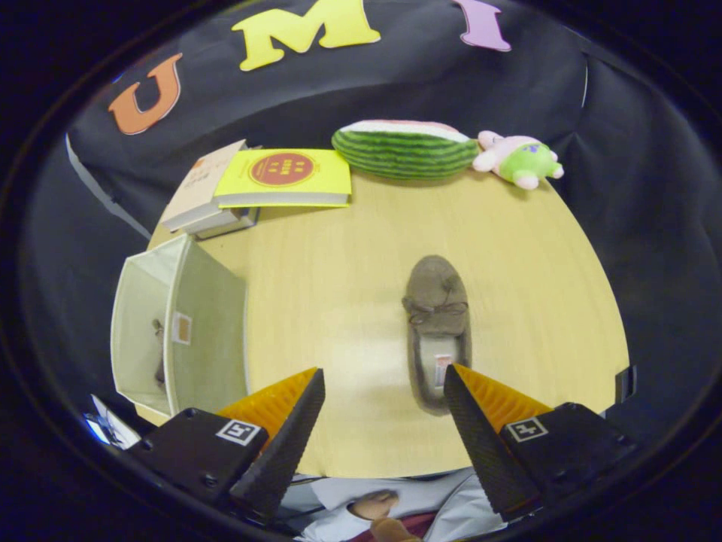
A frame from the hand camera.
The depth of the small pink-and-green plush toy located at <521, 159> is 371 millimeters.
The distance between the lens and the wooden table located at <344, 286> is 392 millimeters.
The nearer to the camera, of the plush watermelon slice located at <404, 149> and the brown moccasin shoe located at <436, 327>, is the brown moccasin shoe.
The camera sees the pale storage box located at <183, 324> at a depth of 247 millimeters.
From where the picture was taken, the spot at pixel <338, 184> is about 473 millimeters away.
